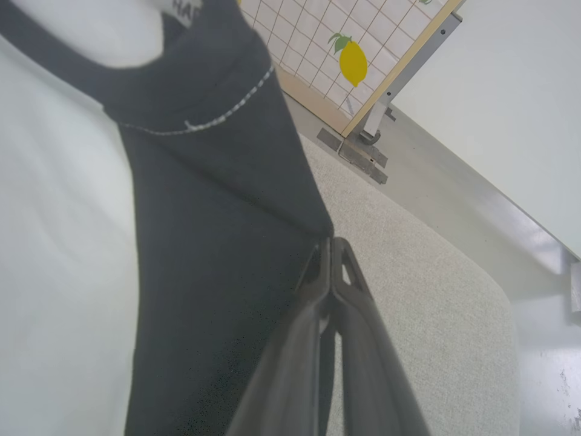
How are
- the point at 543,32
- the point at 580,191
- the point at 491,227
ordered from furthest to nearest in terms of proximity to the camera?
the point at 491,227
the point at 580,191
the point at 543,32

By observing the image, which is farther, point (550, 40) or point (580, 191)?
point (580, 191)

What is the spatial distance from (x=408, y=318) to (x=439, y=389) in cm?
7.3

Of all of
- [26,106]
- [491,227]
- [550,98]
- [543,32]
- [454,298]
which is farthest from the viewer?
[491,227]

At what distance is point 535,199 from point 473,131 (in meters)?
0.314

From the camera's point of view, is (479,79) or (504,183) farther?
(504,183)

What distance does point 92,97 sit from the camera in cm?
14.6

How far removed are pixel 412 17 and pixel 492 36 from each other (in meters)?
0.237

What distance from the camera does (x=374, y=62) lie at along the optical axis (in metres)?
0.628

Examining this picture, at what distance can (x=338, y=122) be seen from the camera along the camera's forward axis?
2.590 ft

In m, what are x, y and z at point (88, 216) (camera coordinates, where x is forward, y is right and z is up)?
(0.145, -0.094, 0.001)

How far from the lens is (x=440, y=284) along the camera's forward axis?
0.332 meters

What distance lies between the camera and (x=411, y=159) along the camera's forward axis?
2.932 ft

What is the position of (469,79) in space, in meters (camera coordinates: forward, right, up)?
(0.698, 0.445, 0.347)

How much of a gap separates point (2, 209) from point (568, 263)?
148.1 cm

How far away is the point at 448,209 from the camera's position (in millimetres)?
875

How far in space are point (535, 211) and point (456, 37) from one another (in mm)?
611

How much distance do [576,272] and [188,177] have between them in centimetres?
144.8

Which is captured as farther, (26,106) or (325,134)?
(325,134)

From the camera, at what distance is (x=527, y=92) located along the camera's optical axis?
2.145 feet

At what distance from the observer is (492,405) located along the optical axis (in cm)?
30.3

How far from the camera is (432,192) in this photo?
0.875 metres

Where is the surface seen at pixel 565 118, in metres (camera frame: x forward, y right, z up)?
(0.653, 0.672, 0.243)
